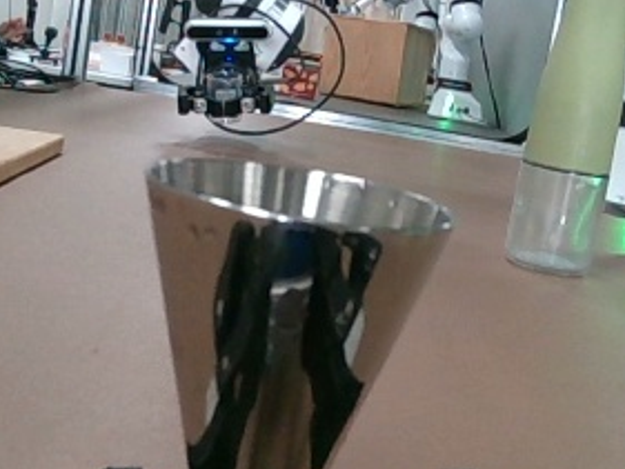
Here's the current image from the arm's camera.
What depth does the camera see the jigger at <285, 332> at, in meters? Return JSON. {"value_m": 0.112}
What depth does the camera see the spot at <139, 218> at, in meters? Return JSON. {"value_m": 0.633}
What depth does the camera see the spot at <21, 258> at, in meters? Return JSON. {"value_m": 0.486}
